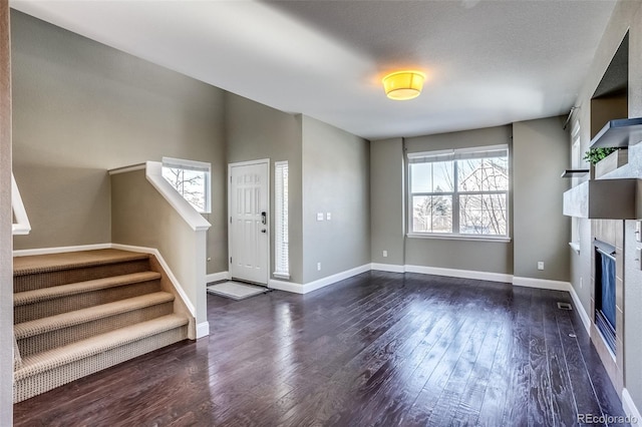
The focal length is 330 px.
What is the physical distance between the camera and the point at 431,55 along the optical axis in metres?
2.93

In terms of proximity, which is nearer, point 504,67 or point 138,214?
point 504,67

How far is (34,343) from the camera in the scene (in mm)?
2439

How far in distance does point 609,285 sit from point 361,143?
14.7 feet

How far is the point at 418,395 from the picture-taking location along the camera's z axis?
7.24ft

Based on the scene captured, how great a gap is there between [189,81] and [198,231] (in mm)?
3260

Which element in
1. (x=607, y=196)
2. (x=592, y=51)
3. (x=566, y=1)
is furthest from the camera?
(x=592, y=51)

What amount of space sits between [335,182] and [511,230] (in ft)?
9.76

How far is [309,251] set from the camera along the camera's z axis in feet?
16.3

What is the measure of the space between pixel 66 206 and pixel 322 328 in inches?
133

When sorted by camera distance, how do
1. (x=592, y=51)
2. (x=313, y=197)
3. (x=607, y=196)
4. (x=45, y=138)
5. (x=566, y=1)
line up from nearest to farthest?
(x=607, y=196) < (x=566, y=1) < (x=592, y=51) < (x=45, y=138) < (x=313, y=197)

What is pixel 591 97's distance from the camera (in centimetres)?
299

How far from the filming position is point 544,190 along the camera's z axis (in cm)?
495

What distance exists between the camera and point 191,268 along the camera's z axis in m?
3.21

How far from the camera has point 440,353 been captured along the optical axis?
284cm

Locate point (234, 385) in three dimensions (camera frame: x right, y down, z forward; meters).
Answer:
(-0.61, 1.22, 2.34)

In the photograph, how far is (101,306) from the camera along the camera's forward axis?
3.00 metres

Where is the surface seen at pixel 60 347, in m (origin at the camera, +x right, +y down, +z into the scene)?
(-2.00, 1.03, 2.54)

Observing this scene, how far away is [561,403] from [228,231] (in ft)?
16.4

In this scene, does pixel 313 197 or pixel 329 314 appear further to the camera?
pixel 313 197

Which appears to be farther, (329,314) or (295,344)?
(329,314)

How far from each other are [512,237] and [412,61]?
370 cm

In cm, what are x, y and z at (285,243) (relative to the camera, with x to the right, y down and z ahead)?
(-55, 46, 511)
